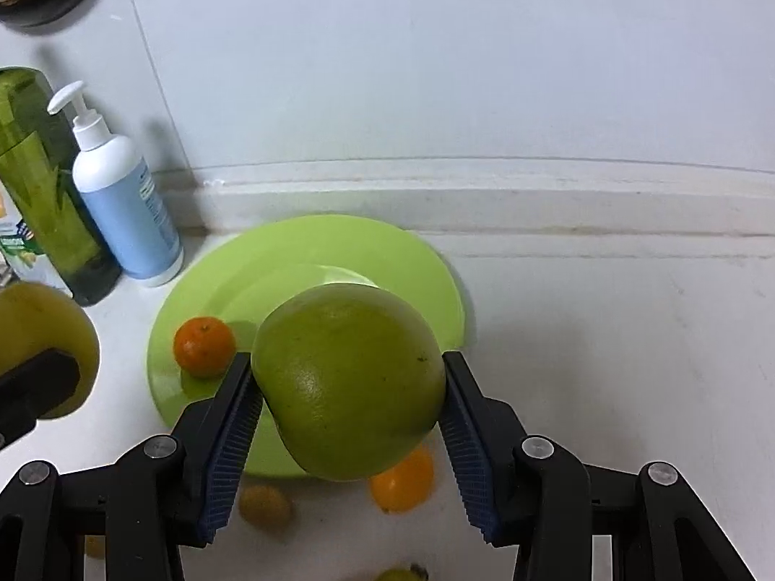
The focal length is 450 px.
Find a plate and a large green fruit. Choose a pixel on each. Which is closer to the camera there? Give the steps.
Plate: pixel (414, 266), depth ≈ 32.0 cm
Large green fruit: pixel (350, 385), depth ≈ 9.0 cm
Depths: 9.0 < 32.0
Closer: large green fruit
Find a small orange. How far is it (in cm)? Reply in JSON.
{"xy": [204, 345], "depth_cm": 26.7}
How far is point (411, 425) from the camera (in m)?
0.093
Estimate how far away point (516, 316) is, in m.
0.294
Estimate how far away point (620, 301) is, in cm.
28.4
